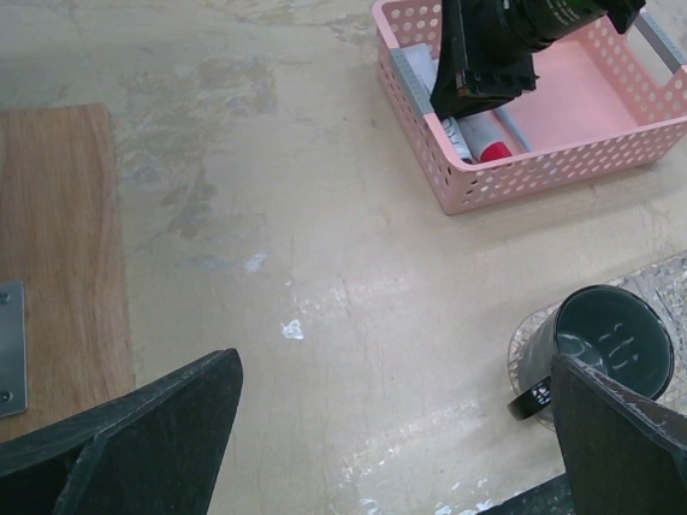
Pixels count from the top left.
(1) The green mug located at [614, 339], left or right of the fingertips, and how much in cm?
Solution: Roughly 16.1 cm to the right.
